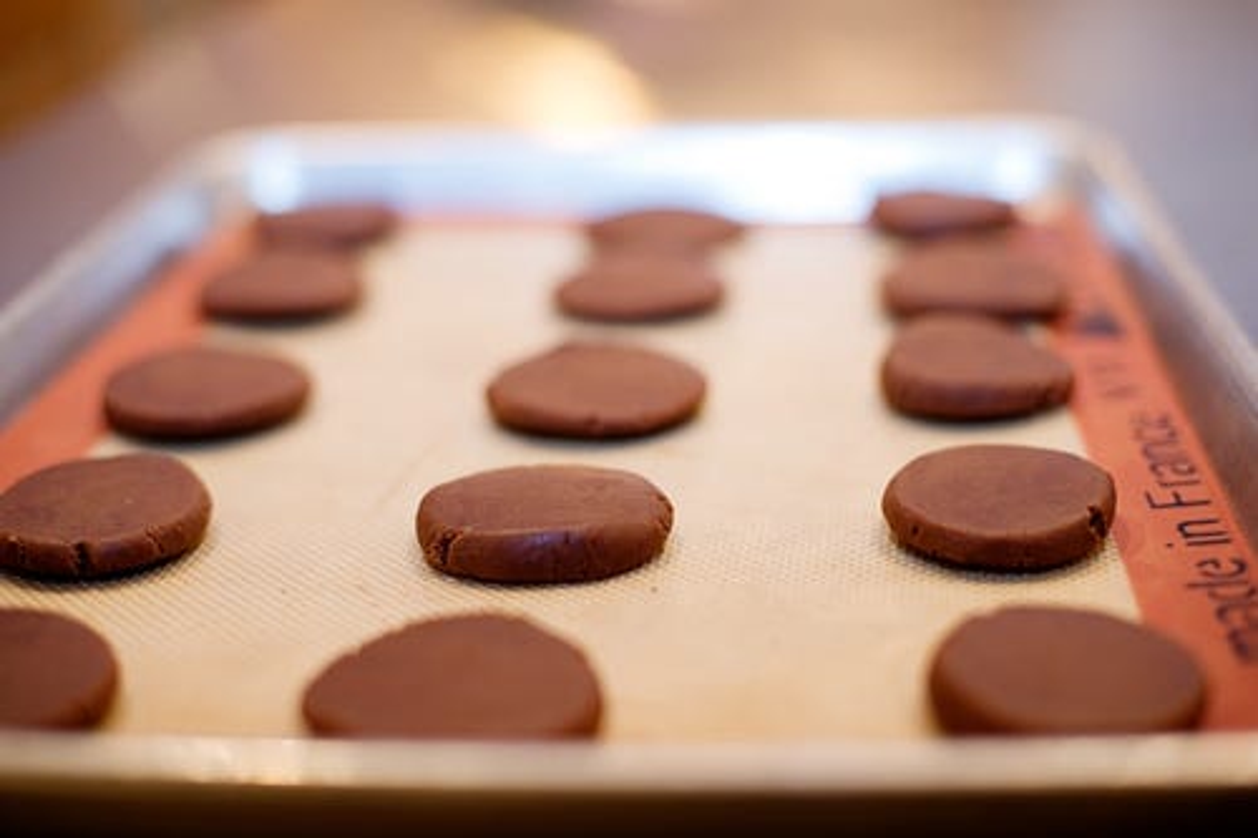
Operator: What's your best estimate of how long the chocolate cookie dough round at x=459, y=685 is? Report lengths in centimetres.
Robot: 5.2 centimetres
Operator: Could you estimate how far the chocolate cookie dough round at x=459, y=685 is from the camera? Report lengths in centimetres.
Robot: 43.6 centimetres
